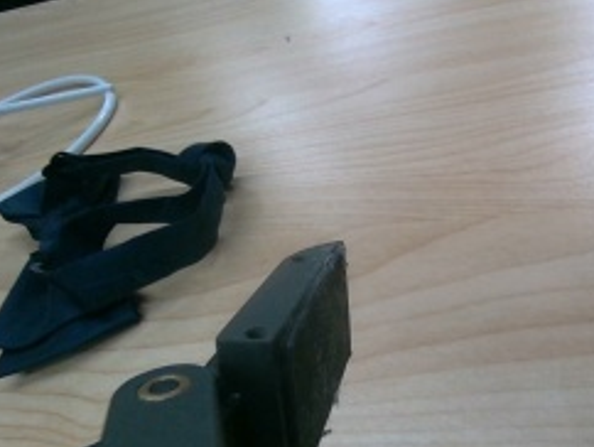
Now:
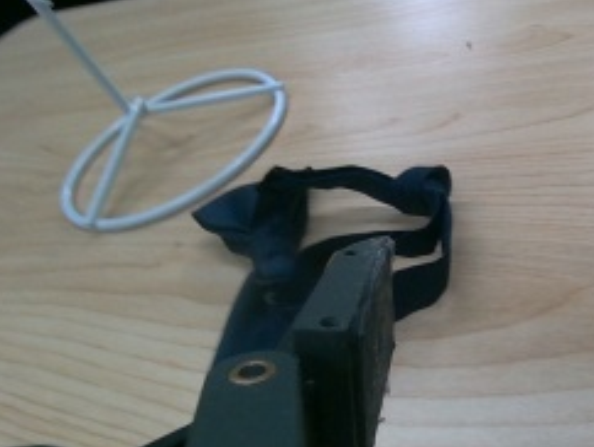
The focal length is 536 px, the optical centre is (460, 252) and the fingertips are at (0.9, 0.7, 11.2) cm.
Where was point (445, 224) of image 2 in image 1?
[208, 190]
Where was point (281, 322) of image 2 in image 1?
[60, 293]
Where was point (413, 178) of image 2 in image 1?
[192, 154]
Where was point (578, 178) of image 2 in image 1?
[353, 144]
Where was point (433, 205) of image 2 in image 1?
[199, 174]
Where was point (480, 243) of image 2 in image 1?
[259, 208]
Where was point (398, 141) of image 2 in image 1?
[209, 128]
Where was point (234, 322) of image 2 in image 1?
[9, 303]
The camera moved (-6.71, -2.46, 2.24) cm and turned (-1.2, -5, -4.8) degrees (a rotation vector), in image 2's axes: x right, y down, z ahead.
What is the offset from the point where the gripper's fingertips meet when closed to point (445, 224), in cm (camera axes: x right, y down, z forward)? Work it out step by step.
Match in image 1: (208, 190)
Lens distortion: small
Corrected for the turn = (208, 190) rotated by (1.2, 5, 4.8) degrees = (269, 163)
Shift in x = 269 - 445 = -176 px
Pixels from centre = 269 - 460 = -191 px
Depth = (focal length * move right - pixels from centre * move ahead) / shift = (536 * (-6.71) - (-191) * 2.24) / (-176) = (-3596.56 - (-427.84)) / (-176) = -3168.72 / (-176) = 18.0 cm
Right of the camera = (x - centre x) * depth / focal length = (445 - 460) * 18.0 / 536 = -0.5 cm
Down from the camera = (y - centre y) * depth / focal length = (224 - 252) * 18.0 / 536 = -0.9 cm
From the fingertips = (right, down, depth) - fingertips = (-0.5, -0.9, 18.0) - (0.9, 0.7, 11.2) = (-1.4, -1.6, 6.8) cm
Between the fingers? no
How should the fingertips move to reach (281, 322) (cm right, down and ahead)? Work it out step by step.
Match in image 1: (60, 293)
Lens distortion: small
Corrected for the turn = (60, 293) rotated by (1.2, 5, 4.8) degrees = (127, 250)
Shift in x = 127 - 281 = -154 px
Pixels from centre = 127 - 460 = -333 px
Depth = (focal length * move right - pixels from centre * move ahead) / shift = (536 * (-6.71) - (-333) * 2.24) / (-154) = (-3596.56 - (-745.92)) / (-154) = -2850.64 / (-154) = 18.5 cm
Right of the camera = (x - centre x) * depth / focal length = (281 - 460) * 18.5 / 536 = -6.2 cm
Down from the camera = (y - centre y) * depth / focal length = (322 - 252) * 18.5 / 536 = 2.4 cm
From the fingertips = (right, down, depth) - fingertips = (-6.2, 2.4, 18.5) - (0.9, 0.7, 11.2) = (-7.1, 1.7, 7.3) cm
Between the fingers? no
